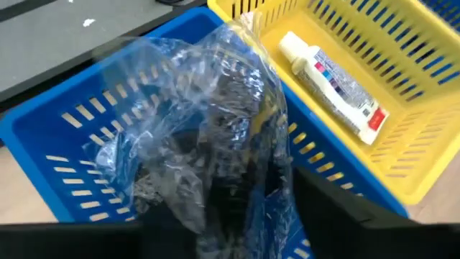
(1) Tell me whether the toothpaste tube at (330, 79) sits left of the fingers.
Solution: no
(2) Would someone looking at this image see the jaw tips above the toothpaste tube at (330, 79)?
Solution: no
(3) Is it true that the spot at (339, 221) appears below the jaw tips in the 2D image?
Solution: yes
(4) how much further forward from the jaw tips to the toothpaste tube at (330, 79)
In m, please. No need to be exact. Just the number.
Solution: 0.08
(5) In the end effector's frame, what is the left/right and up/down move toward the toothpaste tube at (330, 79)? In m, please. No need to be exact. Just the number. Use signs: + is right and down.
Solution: (0.06, -0.03)
